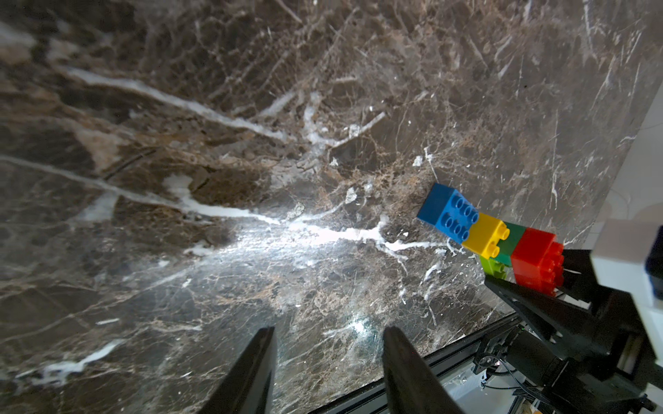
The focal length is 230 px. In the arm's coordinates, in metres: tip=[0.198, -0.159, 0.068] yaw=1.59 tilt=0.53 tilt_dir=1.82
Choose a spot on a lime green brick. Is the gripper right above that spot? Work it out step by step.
Lime green brick: at (494, 267)
Where the gripper would land: (280, 262)
Error right in the image ≈ 0.202 m
Error up in the image ≈ -0.052 m
Image right, in the arm's axes = (cos(yaw), sin(yaw)) = (cos(1.59), sin(1.59)) = (-0.019, 1.000)
Image up, in the arm's axes = (-sin(yaw), cos(yaw)) = (-1.000, -0.019)
Move = error right × image right + error up × image up = 0.202 × (-0.019, 1.000) + (-0.052) × (-1.000, -0.019) = (0.048, 0.203) m
Goal = tip + move = (0.198, -0.159) + (0.048, 0.203) = (0.246, 0.044) m
Distance to move = √(0.048² + 0.203²) = 0.209 m
Lined up (within 0.02 m)? 0.209 ≥ 0.02, so no
